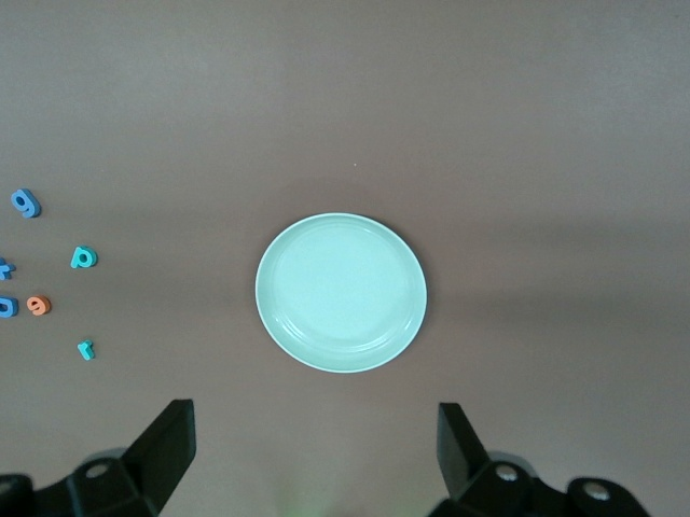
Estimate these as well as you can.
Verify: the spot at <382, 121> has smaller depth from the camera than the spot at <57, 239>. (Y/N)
Y.
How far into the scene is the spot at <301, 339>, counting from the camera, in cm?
Approximately 51.6 cm.
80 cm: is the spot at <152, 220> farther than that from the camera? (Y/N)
N.
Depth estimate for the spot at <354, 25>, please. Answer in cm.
Approximately 41.6 cm.
